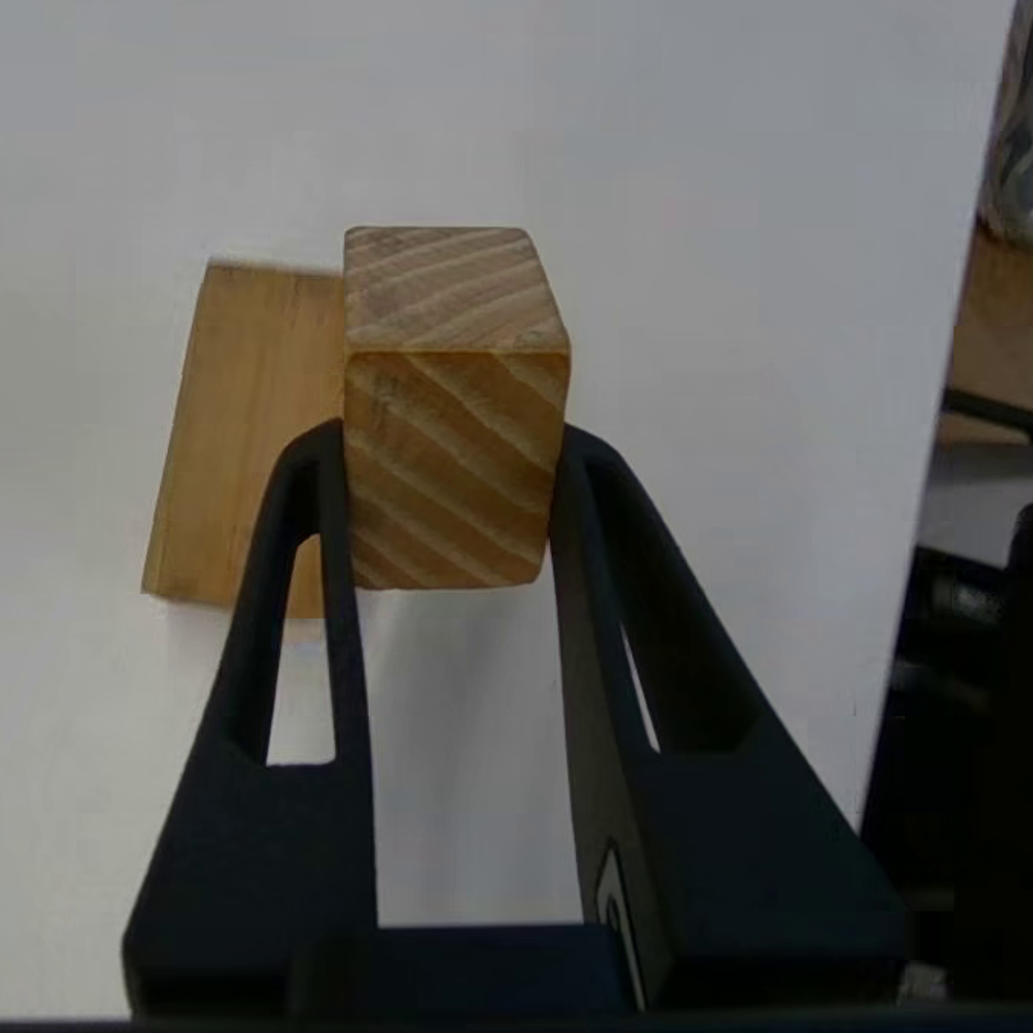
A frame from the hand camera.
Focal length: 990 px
Give me the longest visible dimension of the rectangular block at (453, 342). about 1.8 in
At what distance from the camera does the rectangular block at (453, 342) appear? about 4.4 in
Could you tell me the width of the rectangular block at (453, 342)? about 1.0 in
